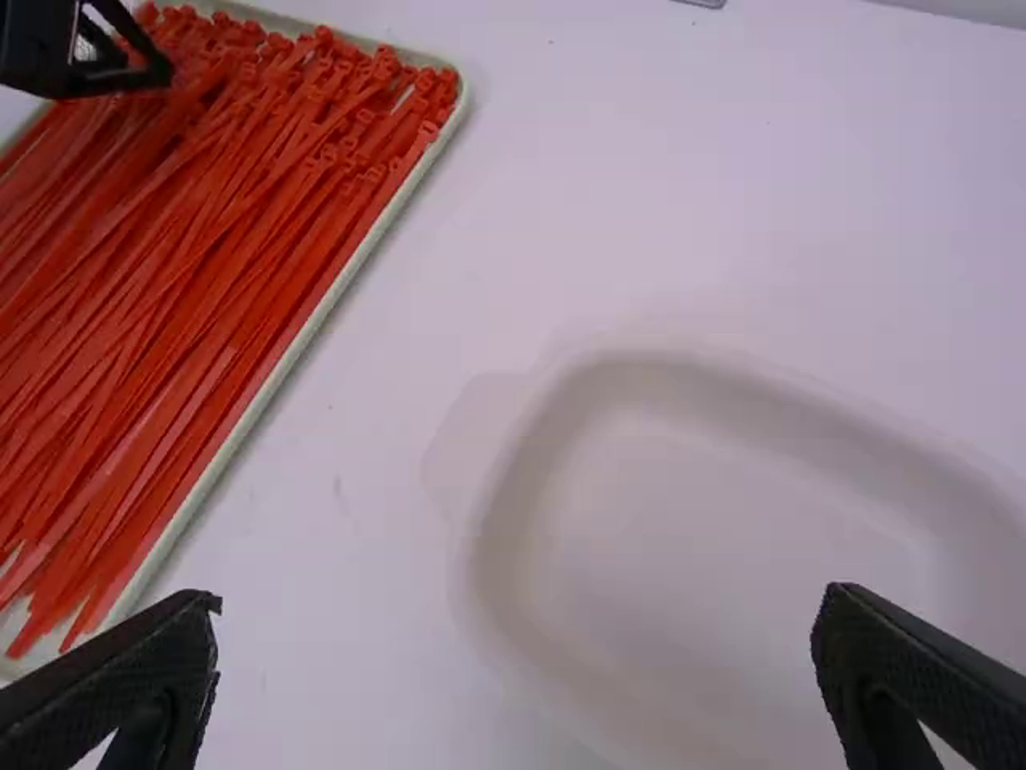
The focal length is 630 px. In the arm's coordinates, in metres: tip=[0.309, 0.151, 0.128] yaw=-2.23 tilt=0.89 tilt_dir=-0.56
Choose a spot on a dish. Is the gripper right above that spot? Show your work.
Dish: at (723, 546)
Where the gripper would land: (575, 656)
Gap right in the image ≈ 0.060 m
Gap up in the image ≈ 0.039 m
Image right, in the arm's axes = (cos(yaw), sin(yaw)) = (cos(-2.23), sin(-2.23)) = (-0.612, -0.790)
Image up, in the arm's axes = (-sin(yaw), cos(yaw)) = (0.790, -0.612)
Move = gap right × image right + gap up × image up = 0.060 × (-0.612, -0.790) + 0.039 × (0.790, -0.612) = (-0.006, -0.071) m
Target = tip + move = (0.309, 0.151) + (-0.006, -0.071) = (0.303, 0.080) m
Length of the move = √((-0.006)² + (-0.071)²) = 0.071 m
Lined up (within 0.02 m)? 0.071 ≥ 0.02, so no
